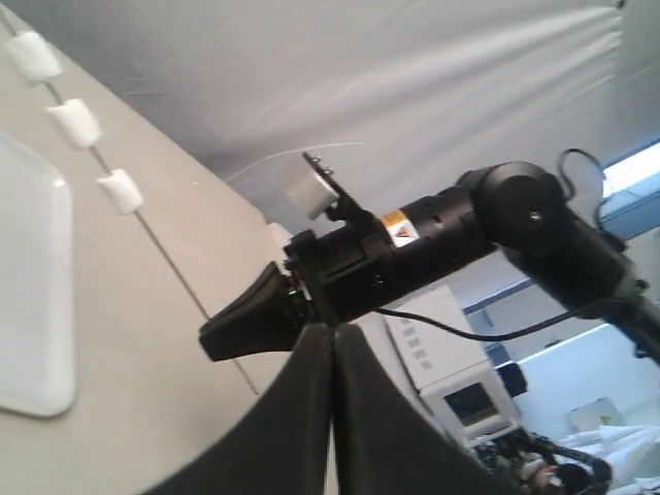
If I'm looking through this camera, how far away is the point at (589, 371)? 449.7 cm
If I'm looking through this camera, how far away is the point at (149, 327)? 53.0 cm
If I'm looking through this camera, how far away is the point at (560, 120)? 139.0 cm
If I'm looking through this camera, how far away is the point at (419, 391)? 160.4 cm
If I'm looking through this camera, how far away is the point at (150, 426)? 45.2 cm
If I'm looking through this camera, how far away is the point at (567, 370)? 452.4 cm
